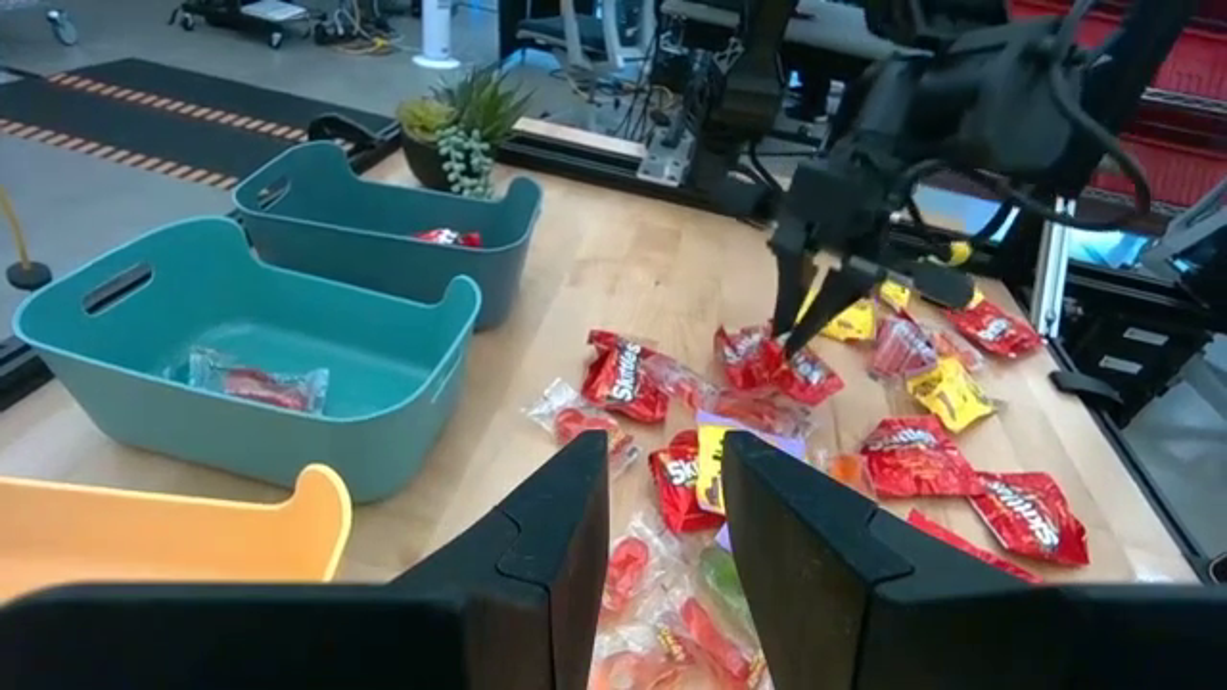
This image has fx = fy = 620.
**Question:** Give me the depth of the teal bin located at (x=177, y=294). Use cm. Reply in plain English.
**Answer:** The distance between the lens and the teal bin located at (x=177, y=294) is 38.4 centimeters.

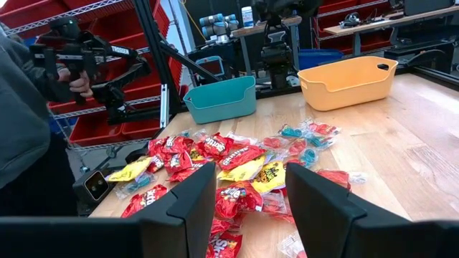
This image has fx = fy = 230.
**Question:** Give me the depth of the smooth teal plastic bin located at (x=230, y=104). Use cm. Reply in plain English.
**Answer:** The distance between the lens and the smooth teal plastic bin located at (x=230, y=104) is 61.5 centimeters.

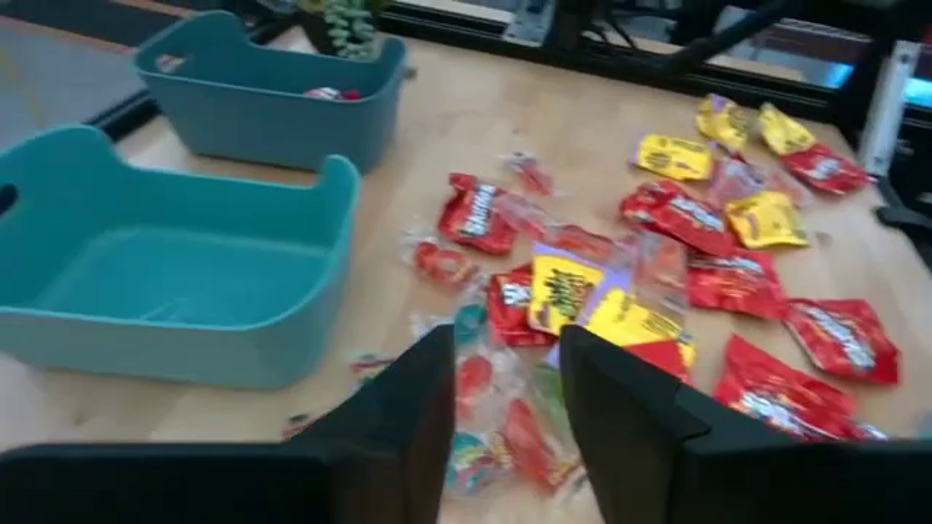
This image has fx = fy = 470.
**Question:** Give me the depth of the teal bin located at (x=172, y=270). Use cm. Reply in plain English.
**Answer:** The distance between the lens and the teal bin located at (x=172, y=270) is 32.1 centimeters.

